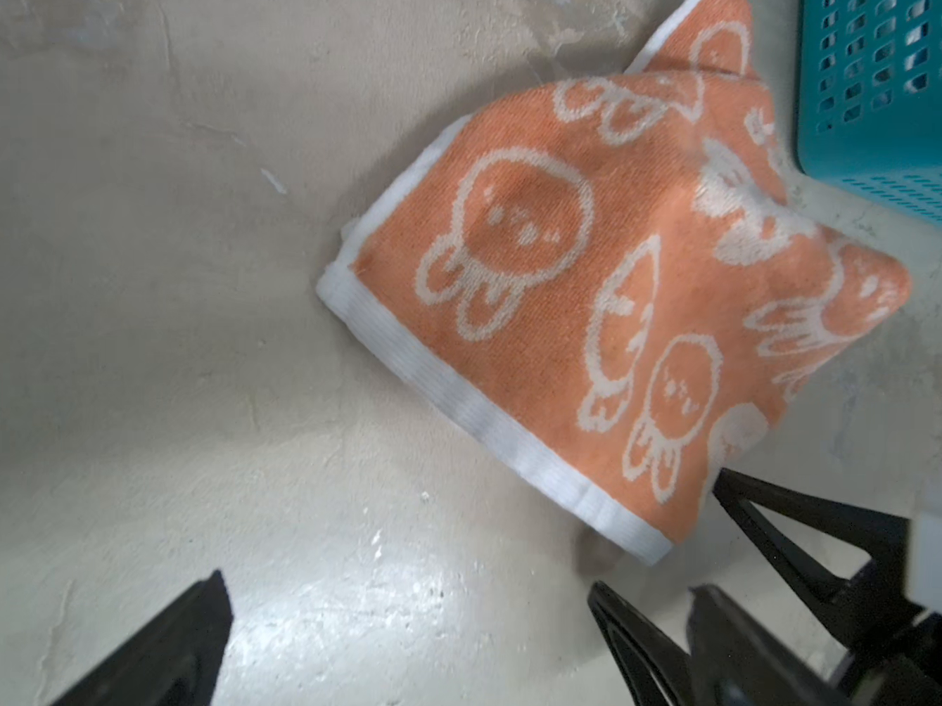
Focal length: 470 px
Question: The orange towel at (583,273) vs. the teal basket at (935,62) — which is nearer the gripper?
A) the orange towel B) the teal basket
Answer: A) the orange towel

